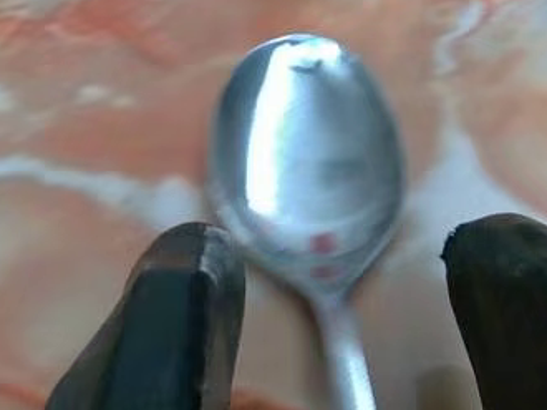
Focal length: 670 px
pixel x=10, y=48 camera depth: 201mm.
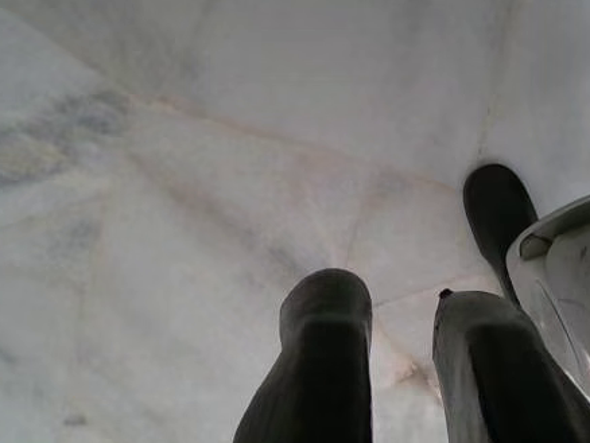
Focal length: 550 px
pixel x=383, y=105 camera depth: 624mm.
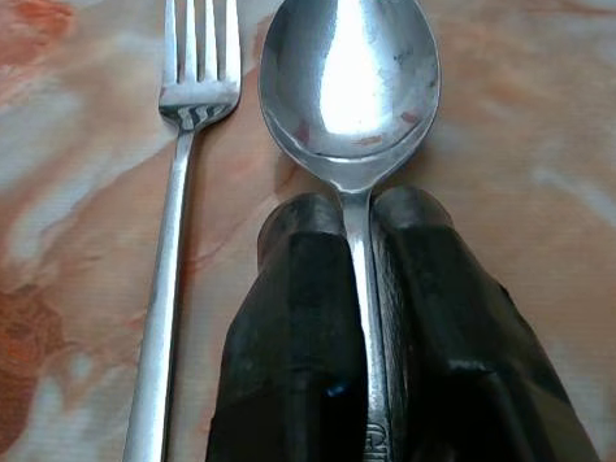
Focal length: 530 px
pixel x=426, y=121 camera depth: 124mm.
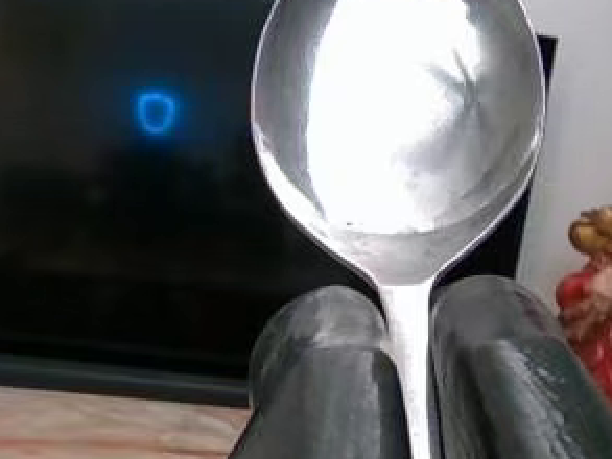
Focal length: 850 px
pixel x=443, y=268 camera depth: 109mm.
